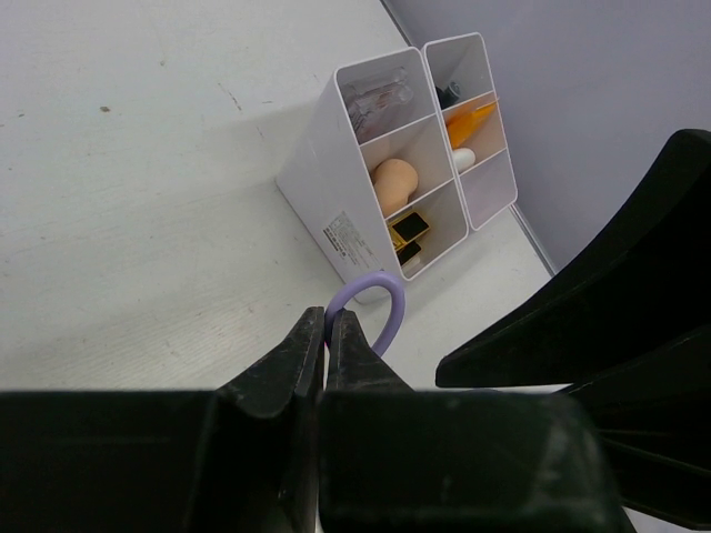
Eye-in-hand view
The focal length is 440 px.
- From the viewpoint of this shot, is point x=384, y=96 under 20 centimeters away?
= No
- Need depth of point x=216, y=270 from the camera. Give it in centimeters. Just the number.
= 34.0
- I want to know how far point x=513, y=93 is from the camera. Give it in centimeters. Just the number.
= 55.1
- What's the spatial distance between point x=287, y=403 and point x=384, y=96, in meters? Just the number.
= 0.310
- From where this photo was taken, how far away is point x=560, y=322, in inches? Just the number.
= 6.0
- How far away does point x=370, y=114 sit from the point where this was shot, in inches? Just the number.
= 13.4
